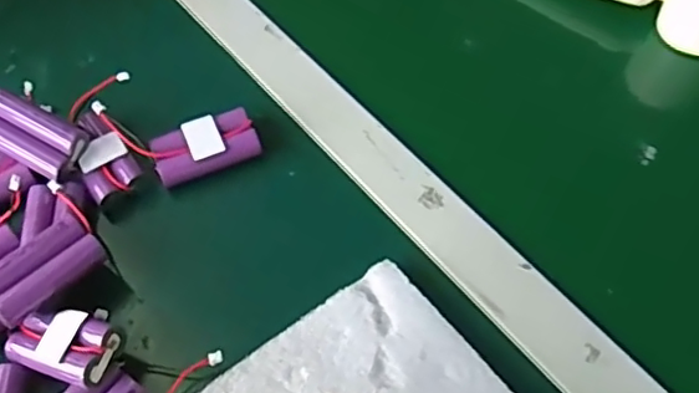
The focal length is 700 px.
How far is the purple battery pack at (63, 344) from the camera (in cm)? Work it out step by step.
Edge pixels: (15, 330), (110, 366)
Physical span: about 5.5 cm
Span in the image = sqrt((110 - 15)^2 + (366 - 330)^2) = 102 px
Distance from the camera = focal length * physical span / span in the image = 700 * 5.5 / 102 = 37.7 cm
